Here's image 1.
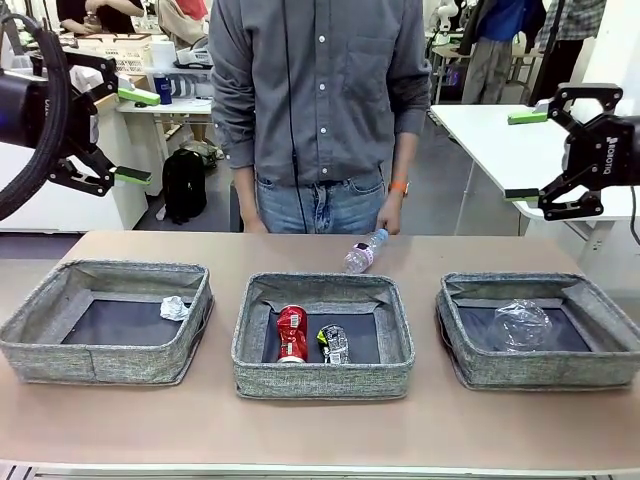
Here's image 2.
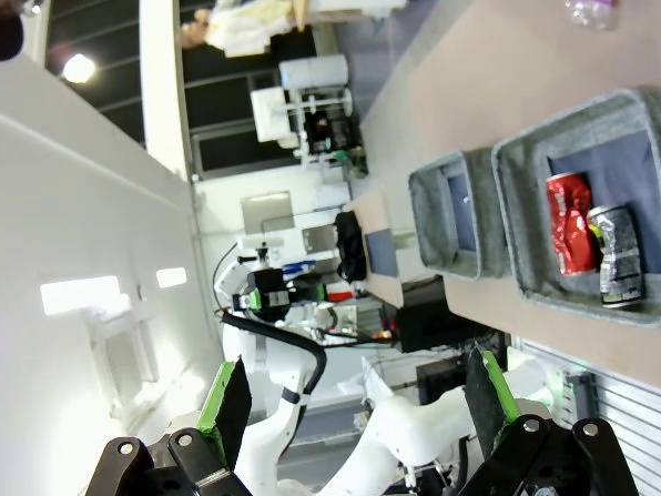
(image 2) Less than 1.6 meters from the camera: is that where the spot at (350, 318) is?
No
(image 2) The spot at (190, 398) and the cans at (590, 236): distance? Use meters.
4.05
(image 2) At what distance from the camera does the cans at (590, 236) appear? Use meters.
0.43
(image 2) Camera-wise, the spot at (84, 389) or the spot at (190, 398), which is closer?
spot at (84, 389)
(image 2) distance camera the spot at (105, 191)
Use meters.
2.98
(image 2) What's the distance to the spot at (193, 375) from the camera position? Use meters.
4.11
